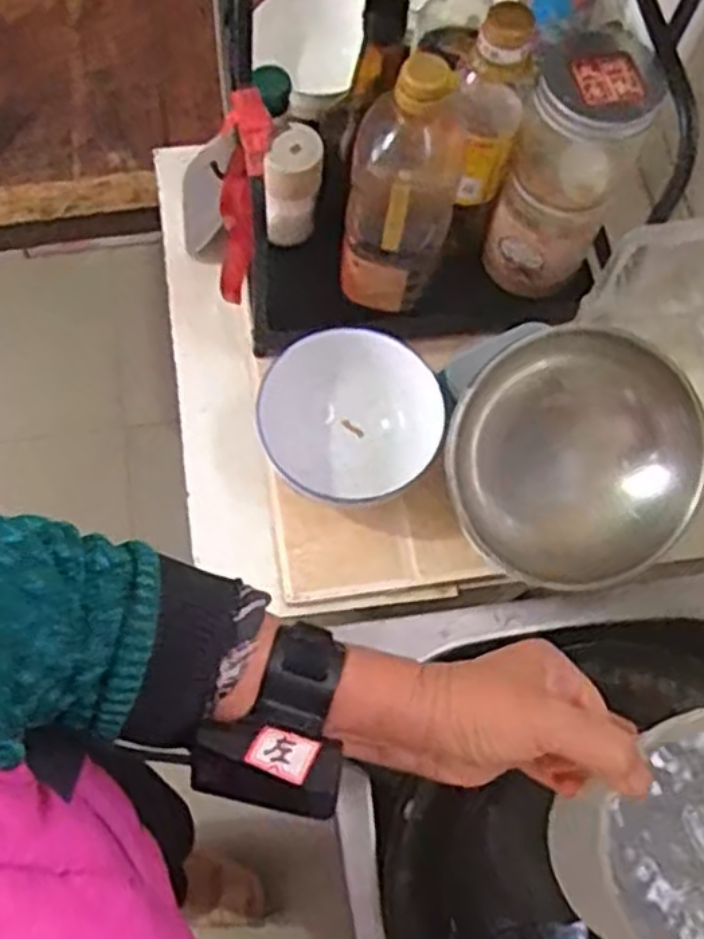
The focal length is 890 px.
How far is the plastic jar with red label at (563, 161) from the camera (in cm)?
69.7
